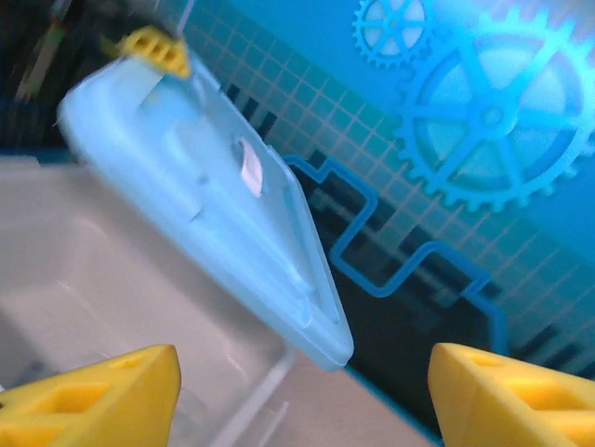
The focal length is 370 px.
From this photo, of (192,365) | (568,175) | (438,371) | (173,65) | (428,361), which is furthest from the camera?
(428,361)

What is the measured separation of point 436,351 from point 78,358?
1.490 ft

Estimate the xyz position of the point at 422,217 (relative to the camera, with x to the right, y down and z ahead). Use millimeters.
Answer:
(205, -16, 604)

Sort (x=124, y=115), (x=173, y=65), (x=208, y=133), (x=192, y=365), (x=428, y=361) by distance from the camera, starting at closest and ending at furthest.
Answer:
(x=124, y=115)
(x=173, y=65)
(x=208, y=133)
(x=192, y=365)
(x=428, y=361)

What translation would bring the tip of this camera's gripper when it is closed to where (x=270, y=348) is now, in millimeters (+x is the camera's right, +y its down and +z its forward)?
(-31, 92, 287)

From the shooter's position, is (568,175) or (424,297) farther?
(424,297)

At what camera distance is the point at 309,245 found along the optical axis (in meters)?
0.34

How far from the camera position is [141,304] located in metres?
0.45

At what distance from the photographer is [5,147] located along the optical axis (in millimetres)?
625

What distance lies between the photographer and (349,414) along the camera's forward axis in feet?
1.95

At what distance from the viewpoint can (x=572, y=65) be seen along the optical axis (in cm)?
49.4

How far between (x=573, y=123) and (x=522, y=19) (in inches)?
6.38

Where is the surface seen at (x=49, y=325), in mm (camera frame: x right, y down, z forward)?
(-296, 116, 428)

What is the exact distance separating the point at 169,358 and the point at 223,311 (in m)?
0.33

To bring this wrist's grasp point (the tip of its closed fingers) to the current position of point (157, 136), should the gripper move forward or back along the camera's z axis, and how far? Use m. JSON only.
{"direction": "forward", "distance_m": 0.090}

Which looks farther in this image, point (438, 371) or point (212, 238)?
point (212, 238)

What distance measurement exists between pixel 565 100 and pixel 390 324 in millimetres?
442

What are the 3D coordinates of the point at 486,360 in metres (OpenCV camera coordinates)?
(0.041, 0.029, 0.079)

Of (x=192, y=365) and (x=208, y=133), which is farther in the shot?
(x=192, y=365)

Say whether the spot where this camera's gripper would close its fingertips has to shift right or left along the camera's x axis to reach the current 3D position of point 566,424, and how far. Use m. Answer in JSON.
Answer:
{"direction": "right", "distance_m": 0.041}

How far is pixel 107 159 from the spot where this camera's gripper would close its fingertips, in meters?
0.12

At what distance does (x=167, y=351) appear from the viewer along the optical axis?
0.09 m

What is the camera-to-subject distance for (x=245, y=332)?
398 mm

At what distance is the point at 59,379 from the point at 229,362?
1.186 feet

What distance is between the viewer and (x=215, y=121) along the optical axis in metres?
0.31

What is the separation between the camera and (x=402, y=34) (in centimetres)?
55.0

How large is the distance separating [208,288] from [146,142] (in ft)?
0.88
